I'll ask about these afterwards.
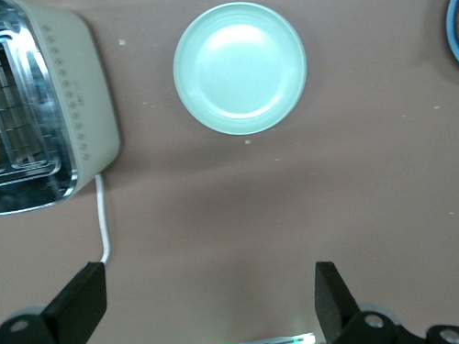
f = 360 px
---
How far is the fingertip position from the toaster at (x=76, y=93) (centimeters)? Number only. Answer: 35.6
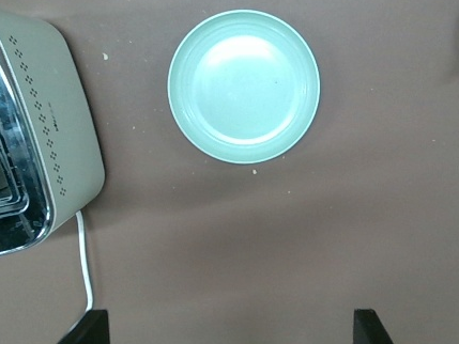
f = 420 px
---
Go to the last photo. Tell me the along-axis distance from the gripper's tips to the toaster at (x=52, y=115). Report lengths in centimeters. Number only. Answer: 28.9
